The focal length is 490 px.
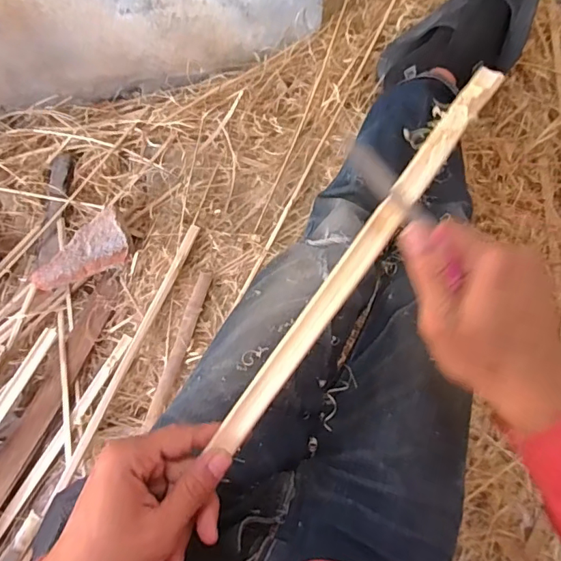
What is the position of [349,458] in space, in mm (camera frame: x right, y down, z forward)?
(73, 187, 511)

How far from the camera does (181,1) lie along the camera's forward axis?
2.687 ft

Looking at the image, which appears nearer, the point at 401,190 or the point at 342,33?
the point at 401,190

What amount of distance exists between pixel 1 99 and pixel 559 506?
1102mm

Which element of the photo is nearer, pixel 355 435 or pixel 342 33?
pixel 355 435

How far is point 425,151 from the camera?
338 mm

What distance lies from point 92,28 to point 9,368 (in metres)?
0.609

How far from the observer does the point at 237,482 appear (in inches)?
18.33

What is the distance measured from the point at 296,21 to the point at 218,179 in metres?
0.314

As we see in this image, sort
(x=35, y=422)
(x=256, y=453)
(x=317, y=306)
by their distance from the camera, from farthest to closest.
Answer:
(x=35, y=422) → (x=256, y=453) → (x=317, y=306)

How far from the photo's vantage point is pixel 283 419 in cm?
51.4

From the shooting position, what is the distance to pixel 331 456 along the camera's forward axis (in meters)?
0.519

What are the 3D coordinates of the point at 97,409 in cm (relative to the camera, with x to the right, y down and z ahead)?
(-29.9, 21.3, 80.3)

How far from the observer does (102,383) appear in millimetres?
826

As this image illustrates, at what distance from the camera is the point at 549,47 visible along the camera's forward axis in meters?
0.918

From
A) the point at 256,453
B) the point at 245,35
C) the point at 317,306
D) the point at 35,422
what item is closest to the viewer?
the point at 317,306

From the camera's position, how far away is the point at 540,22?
0.928m

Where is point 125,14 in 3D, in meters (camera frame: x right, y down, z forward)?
(-0.261, -0.449, 0.828)

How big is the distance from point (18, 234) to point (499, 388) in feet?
3.028

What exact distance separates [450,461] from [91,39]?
881mm

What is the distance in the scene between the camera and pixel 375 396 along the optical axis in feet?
1.825

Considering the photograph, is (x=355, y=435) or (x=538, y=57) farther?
(x=538, y=57)

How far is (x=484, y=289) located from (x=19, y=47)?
914 millimetres
